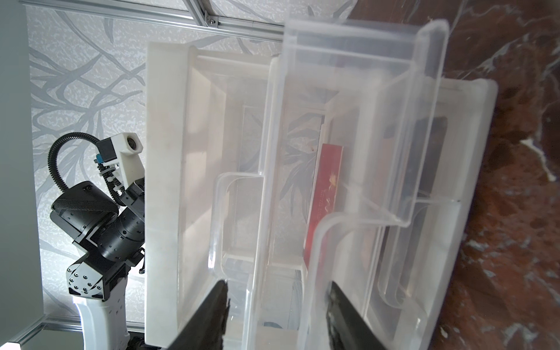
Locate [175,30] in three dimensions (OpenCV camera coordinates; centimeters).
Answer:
(-30.6, -42.4, 61.5)

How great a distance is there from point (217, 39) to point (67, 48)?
1.538 feet

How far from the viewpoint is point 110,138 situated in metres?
0.29

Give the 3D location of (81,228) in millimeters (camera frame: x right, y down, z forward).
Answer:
(-289, 73, 296)

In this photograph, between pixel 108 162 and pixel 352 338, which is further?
pixel 108 162

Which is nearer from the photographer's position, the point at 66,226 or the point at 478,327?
the point at 478,327

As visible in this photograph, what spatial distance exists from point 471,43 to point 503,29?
2.2 cm

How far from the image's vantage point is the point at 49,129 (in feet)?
2.13

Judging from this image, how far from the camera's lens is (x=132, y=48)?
621 mm

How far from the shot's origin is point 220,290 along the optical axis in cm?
8.5

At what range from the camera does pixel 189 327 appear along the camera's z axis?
0.07 meters

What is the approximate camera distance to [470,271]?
139 mm

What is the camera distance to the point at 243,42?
624 mm

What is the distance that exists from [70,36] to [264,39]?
1.990 feet

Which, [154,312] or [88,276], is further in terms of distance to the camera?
[88,276]

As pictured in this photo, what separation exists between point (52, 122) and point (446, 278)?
102.1cm

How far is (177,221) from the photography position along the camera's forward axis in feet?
0.50
